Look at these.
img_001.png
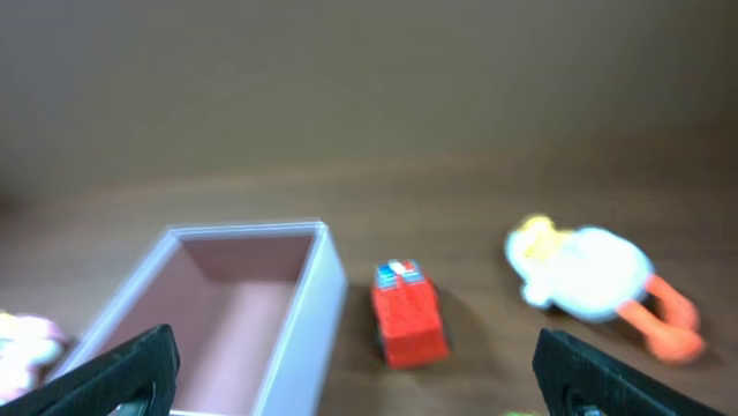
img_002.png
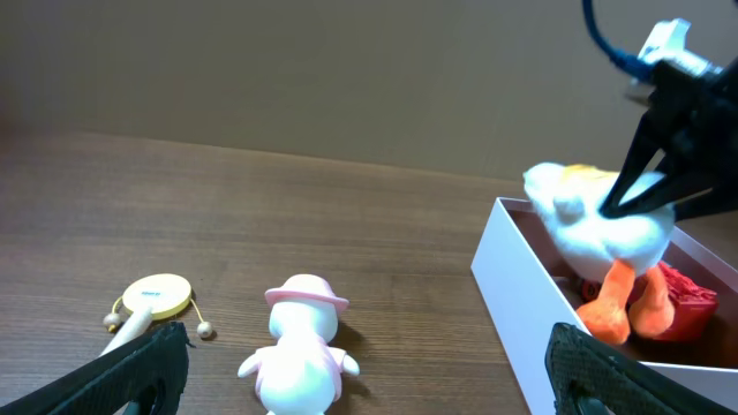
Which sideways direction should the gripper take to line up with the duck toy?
right
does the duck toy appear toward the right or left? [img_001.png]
right
